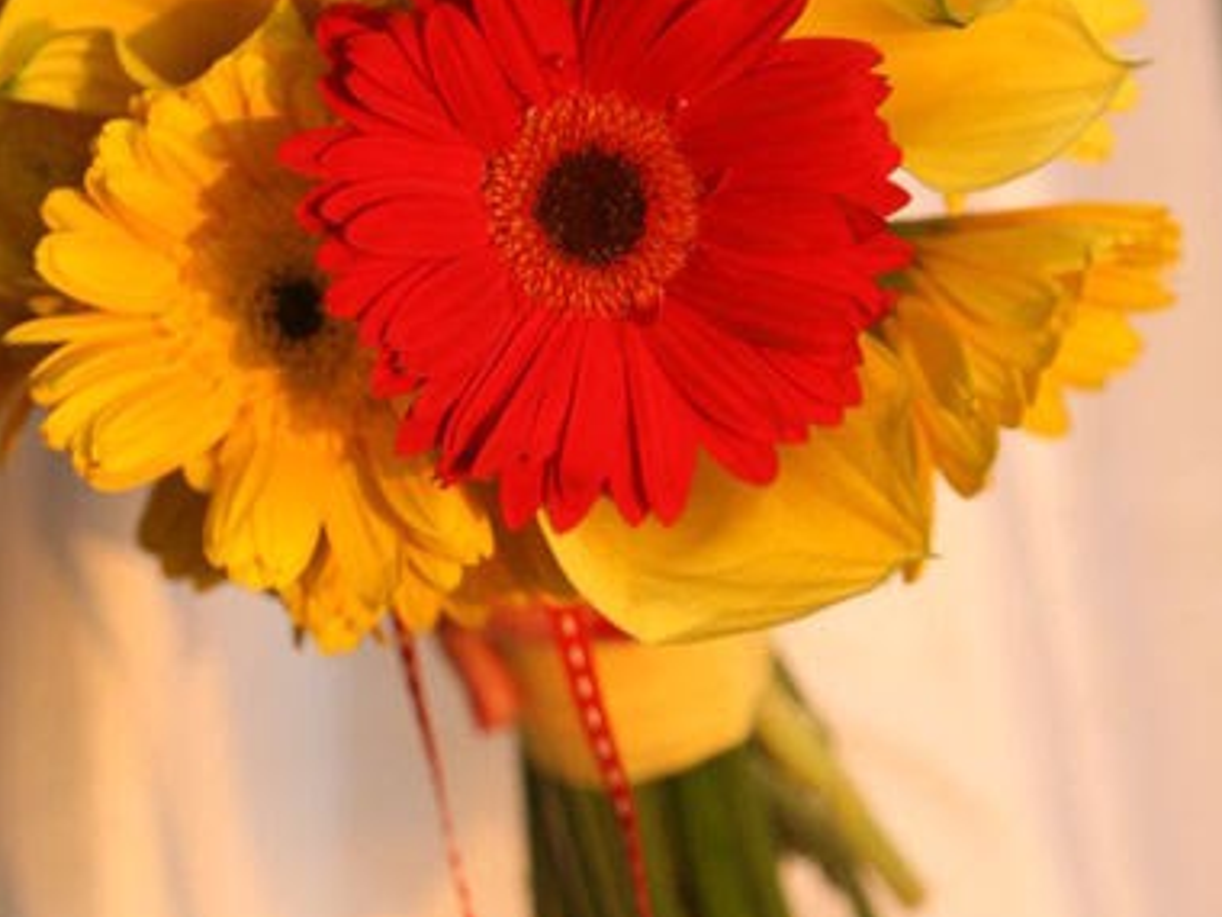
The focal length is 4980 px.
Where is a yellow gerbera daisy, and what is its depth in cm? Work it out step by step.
Position in the image: (239, 361)
Edges: (130, 117), (355, 638)
Size in pixels = √((355 − 130)² + (638 − 117)²) = 568 px
Actual size ≈ 8.6 cm
Depth = focal length × actual size ÷ size in pixels = 4980 × 8.6 ÷ 568 = 75.4 cm
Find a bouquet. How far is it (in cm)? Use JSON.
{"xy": [538, 146], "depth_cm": 74.4}
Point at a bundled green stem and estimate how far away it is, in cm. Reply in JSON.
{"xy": [709, 873], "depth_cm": 89.3}
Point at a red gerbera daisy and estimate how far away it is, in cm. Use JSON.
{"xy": [602, 210], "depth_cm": 74.4}
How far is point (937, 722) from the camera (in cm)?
94.2
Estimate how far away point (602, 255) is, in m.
0.744
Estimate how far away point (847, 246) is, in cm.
73.9
